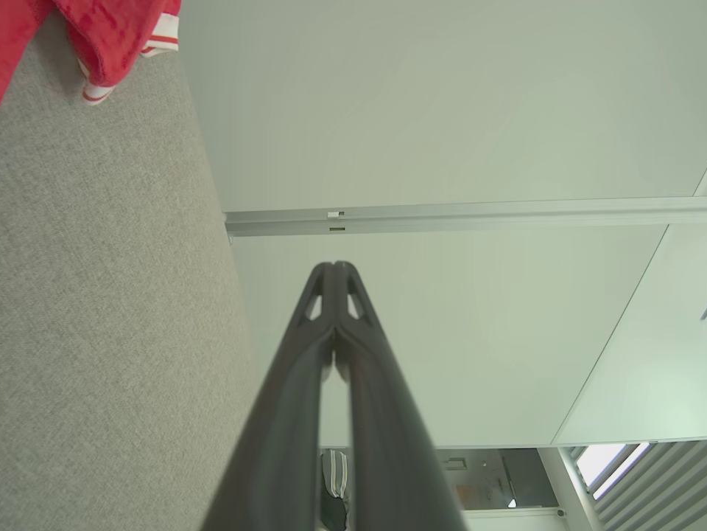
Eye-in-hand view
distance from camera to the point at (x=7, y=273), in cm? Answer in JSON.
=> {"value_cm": 13.5}
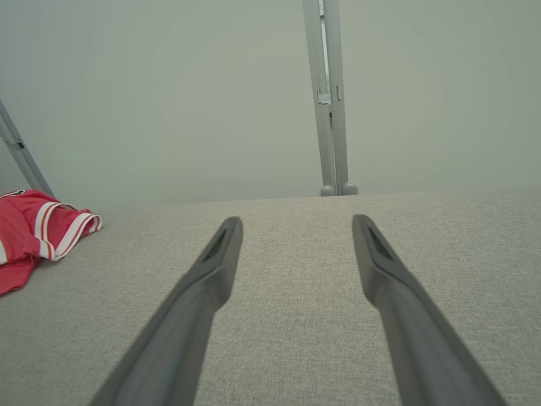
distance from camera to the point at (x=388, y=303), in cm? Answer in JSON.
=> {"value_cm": 7.6}
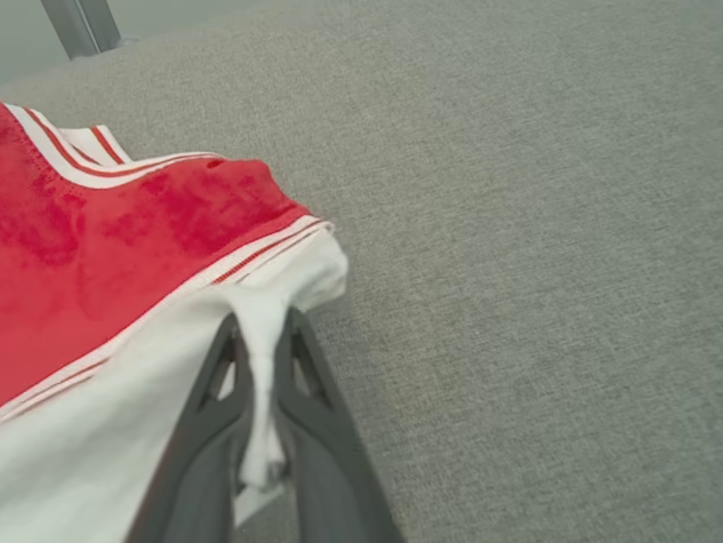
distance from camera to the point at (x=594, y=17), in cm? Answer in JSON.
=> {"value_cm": 33.1}
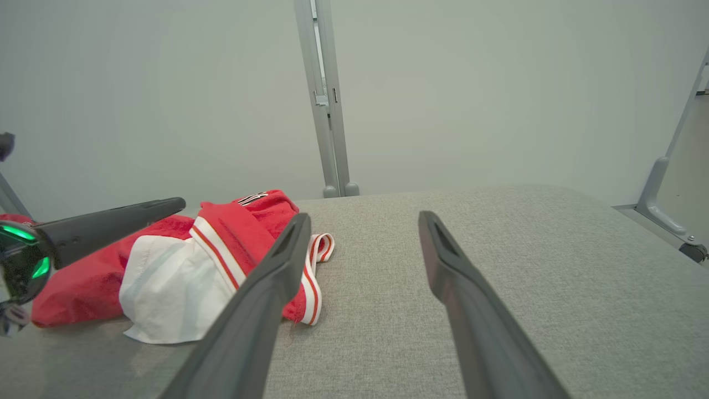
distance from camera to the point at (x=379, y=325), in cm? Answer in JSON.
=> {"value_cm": 22.9}
